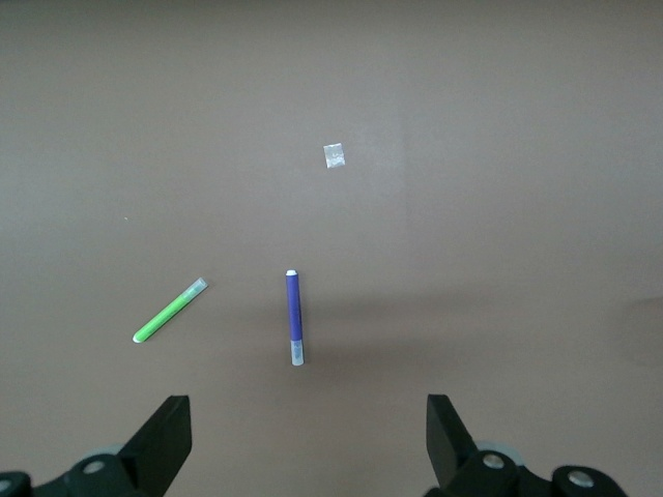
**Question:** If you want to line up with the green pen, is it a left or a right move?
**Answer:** left

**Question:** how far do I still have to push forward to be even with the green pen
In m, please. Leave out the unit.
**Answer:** 0.394

